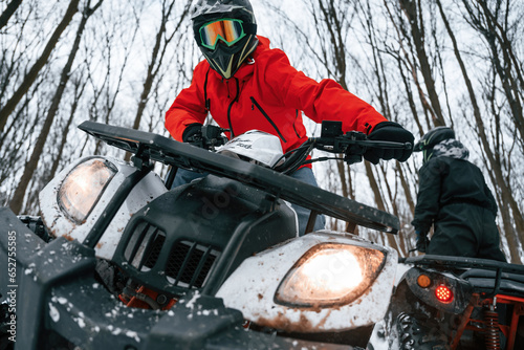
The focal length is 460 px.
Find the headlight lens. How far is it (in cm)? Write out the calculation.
Location: (330, 276)
Endpoints: (275, 296), (385, 257)
Apparent size = sqrt((385 - 275)**2 + (296 - 257)**2) = 117 px
Physical size ~ 24.7 cm
Depth = focal length * physical size / apparent size = 460 * 24.7 / 117 = 97.1 cm
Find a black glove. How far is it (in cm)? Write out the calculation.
Location: (389, 136)
Endpoints: (364, 155), (410, 132)
Apparent size = sqrt((410 - 364)**2 + (155 - 132)**2) = 51 px
Physical size ~ 14.6 cm
Depth = focal length * physical size / apparent size = 460 * 14.6 / 51 = 131.7 cm
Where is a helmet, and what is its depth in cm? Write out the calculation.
Location: (433, 140)
Endpoints: (413, 151), (451, 128)
Apparent size = sqrt((451 - 413)**2 + (151 - 128)**2) = 44 px
Physical size ~ 30.7 cm
Depth = focal length * physical size / apparent size = 460 * 30.7 / 44 = 321.0 cm
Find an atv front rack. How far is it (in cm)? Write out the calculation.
Location: (242, 175)
Endpoints: (82, 125), (396, 225)
Apparent size = sqrt((396 - 82)**2 + (225 - 125)**2) = 330 px
Physical size ~ 71.6 cm
Depth = focal length * physical size / apparent size = 460 * 71.6 / 330 = 99.8 cm
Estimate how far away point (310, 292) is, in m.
0.949
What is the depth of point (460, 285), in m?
1.593
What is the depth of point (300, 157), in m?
1.343
